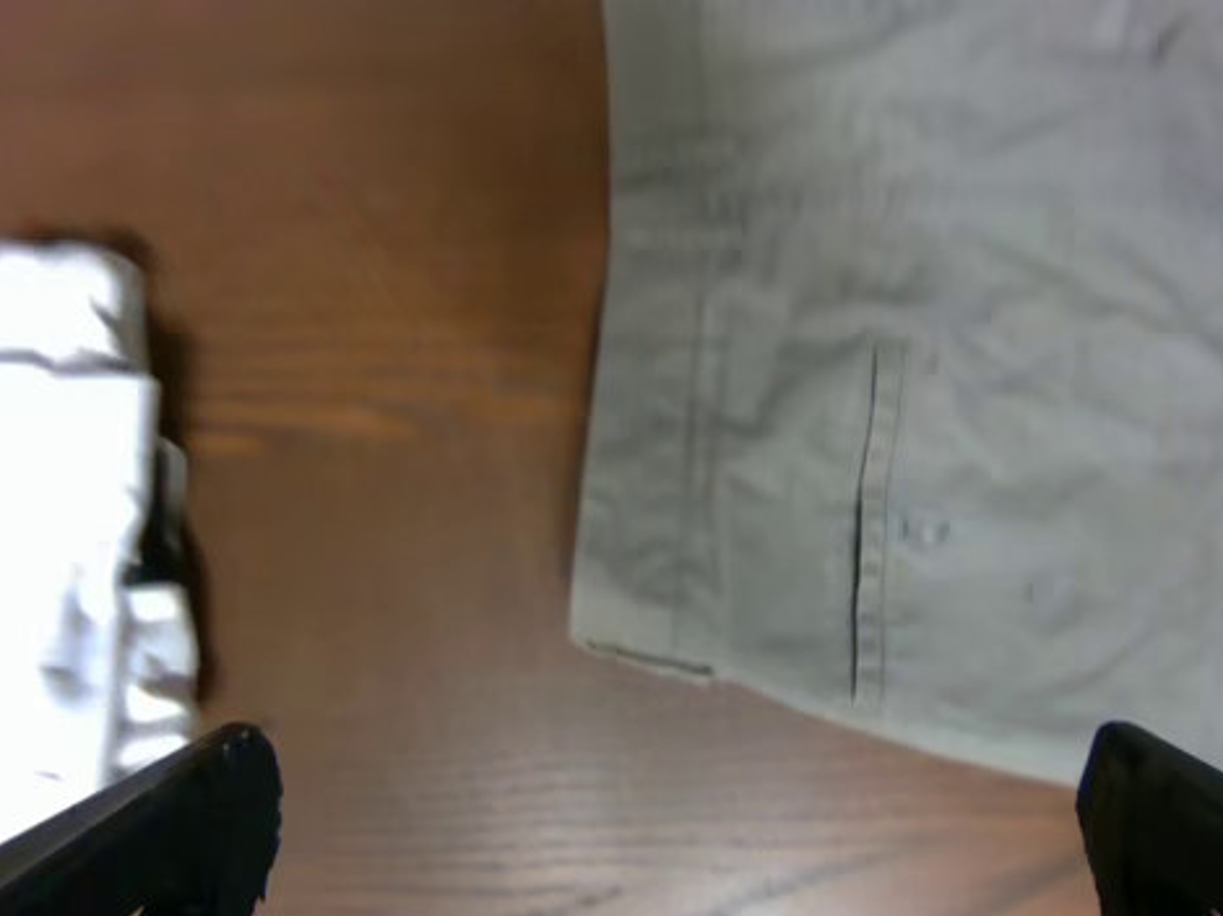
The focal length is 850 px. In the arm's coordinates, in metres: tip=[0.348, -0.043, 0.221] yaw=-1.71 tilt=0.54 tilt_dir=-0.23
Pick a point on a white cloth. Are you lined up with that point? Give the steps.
White cloth: pixel (9, 662)
Where the gripper would land: (625, 605)
Gap right in the picture ≈ -0.200 m
Gap up in the picture ≈ -0.017 m
Picture right, in the arm's axes = (cos(yaw), sin(yaw)) = (cos(-1.71), sin(-1.71)) = (-0.139, -0.990)
Picture up, in the arm's axes = (-sin(yaw), cos(yaw)) = (0.990, -0.139)
Move = gap right · picture right + gap up · picture up = -0.200 · (-0.139, -0.990) + (-0.017) · (0.990, -0.139) = (0.011, 0.200) m
New position = tip + move = (0.348, -0.043) + (0.011, 0.200) = (0.359, 0.157) m
Length of the move = √(0.011² + 0.200²) = 0.200 m
Lined up (within 0.02 m)? 0.200 ≥ 0.02, so no
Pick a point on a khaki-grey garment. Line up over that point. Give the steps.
Khaki-grey garment: pixel (1036, 480)
Where the gripper would land: (625, 605)
Gap right in the picture ≈ 0.164 m
Gap up in the picture ≈ 0.051 m
Picture right, in the arm's axes = (cos(yaw), sin(yaw)) = (cos(-1.71), sin(-1.71)) = (-0.139, -0.990)
Picture up, in the arm's axes = (-sin(yaw), cos(yaw)) = (0.990, -0.139)
Move = gap right · picture right + gap up · picture up = 0.164 · (-0.139, -0.990) + 0.051 · (0.990, -0.139) = (0.028, -0.169) m
New position = tip + move = (0.348, -0.043) + (0.028, -0.169) = (0.376, -0.212) m
Length of the move = √(0.028² + (-0.169)²) = 0.171 m
Lined up before the move (within 0.02 m)? 0.171 ≥ 0.02, so no
